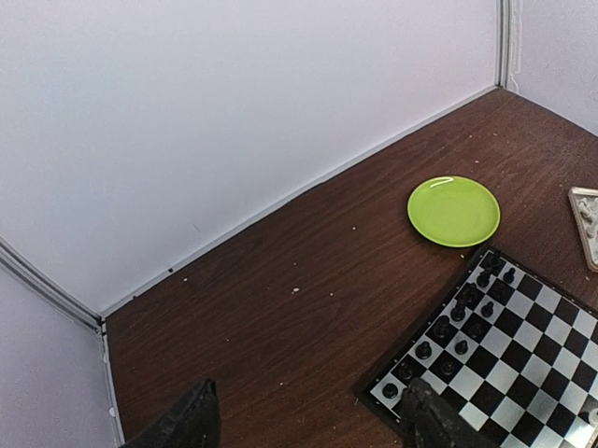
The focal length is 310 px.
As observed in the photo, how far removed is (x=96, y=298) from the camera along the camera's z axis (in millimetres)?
529

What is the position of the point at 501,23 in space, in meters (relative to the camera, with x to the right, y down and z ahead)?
(0.504, -0.545, 0.584)

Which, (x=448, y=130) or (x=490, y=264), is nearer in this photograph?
(x=490, y=264)

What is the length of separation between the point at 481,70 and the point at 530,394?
2.495ft

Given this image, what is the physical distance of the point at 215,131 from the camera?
18.63 inches

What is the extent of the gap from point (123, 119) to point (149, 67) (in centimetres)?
8.5

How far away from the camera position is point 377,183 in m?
0.563

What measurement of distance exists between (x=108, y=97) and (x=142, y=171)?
13.2cm

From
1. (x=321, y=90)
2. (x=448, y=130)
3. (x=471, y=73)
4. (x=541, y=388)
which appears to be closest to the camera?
(x=541, y=388)

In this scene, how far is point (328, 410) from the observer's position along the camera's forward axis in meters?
0.339

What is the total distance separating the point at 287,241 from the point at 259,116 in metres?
0.216

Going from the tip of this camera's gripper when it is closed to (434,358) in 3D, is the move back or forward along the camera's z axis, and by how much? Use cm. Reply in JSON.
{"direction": "forward", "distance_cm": 23.7}

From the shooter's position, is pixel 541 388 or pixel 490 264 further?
pixel 490 264

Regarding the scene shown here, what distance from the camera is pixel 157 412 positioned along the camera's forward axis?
1.254 feet

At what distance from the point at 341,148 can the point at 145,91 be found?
1.256 ft

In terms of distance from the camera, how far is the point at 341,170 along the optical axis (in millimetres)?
612

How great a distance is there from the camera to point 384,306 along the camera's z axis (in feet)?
1.343

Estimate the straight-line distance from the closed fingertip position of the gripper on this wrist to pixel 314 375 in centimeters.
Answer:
30.8

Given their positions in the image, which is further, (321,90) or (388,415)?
(321,90)

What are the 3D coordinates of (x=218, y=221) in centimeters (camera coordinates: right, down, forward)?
(-16.8, -2.3, 57.7)

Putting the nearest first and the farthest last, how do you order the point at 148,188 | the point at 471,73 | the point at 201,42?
the point at 201,42 → the point at 148,188 → the point at 471,73

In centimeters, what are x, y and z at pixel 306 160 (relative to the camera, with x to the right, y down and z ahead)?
(-0.2, -14.1, 59.2)

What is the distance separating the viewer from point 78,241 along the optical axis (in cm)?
44.8

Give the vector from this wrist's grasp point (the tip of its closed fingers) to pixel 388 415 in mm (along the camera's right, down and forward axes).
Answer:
(90, 152, 212)

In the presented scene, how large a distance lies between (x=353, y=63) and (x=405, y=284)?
1.286 feet

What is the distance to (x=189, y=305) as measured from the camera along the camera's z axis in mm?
496

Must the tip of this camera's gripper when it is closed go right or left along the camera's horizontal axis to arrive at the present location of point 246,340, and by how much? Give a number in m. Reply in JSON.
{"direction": "left", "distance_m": 0.089}
